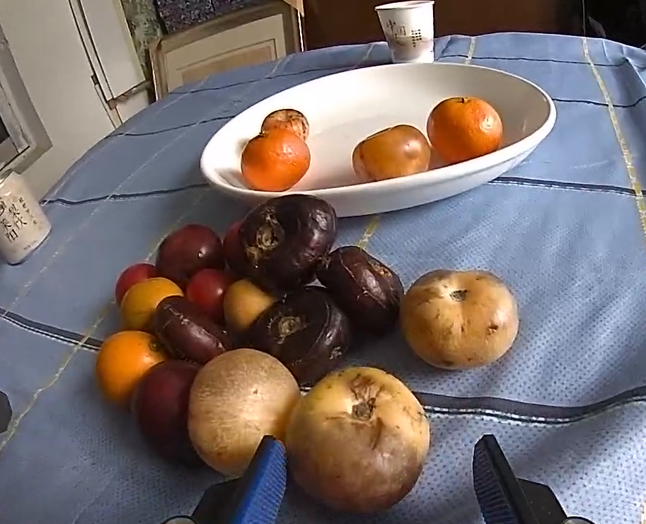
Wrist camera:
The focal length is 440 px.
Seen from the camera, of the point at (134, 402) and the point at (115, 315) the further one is the point at (115, 315).
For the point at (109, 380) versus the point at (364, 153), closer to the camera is the point at (109, 380).
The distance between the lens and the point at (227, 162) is 0.322 m.
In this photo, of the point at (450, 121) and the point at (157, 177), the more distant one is the point at (157, 177).
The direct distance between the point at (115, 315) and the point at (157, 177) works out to 0.206 m.
